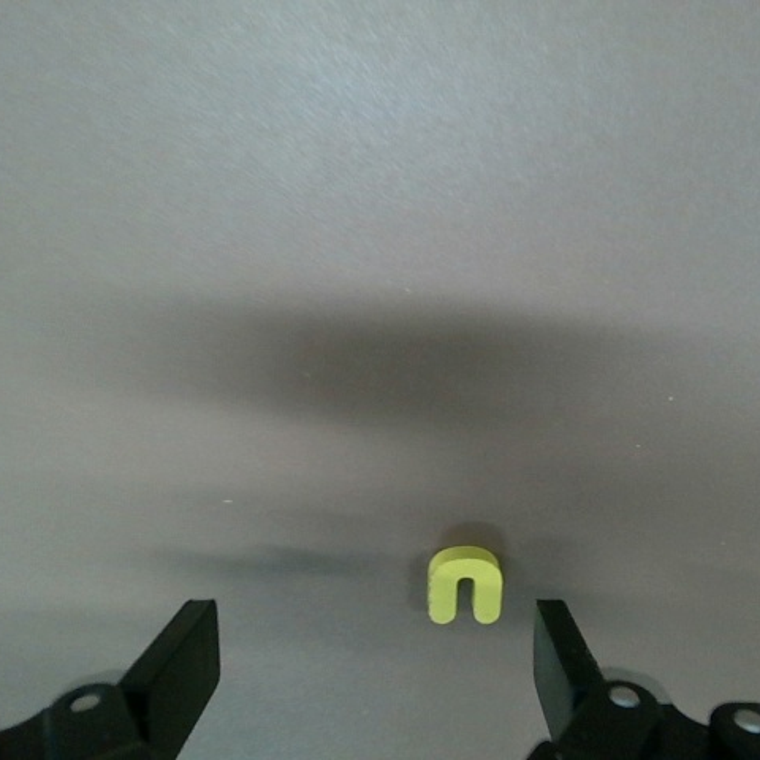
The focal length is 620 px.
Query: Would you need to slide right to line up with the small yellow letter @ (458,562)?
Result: yes
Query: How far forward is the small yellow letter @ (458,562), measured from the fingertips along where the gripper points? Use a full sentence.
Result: Along the tool axis, the small yellow letter @ (458,562) sits beyond the tool tip by 30 mm.
